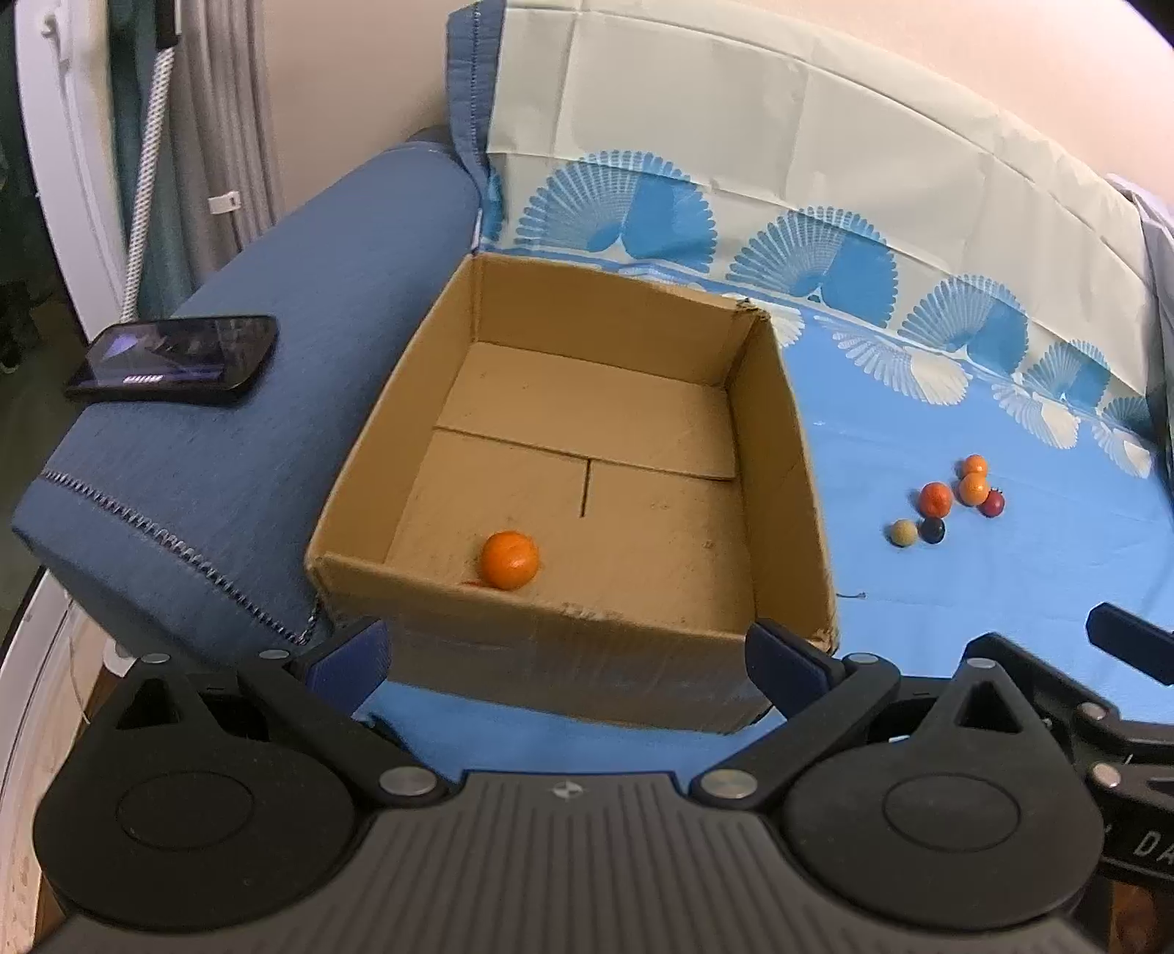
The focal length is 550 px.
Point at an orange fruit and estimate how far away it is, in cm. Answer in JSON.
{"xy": [507, 564], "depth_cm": 34.4}
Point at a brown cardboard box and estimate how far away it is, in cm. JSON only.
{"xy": [613, 419], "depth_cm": 48.7}
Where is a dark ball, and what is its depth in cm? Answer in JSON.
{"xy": [931, 528], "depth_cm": 46.7}
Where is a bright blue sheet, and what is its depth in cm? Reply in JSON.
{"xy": [894, 445], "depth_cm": 55.5}
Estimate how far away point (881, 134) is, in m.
0.53
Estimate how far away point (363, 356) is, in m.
0.38
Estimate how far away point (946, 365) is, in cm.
68.6
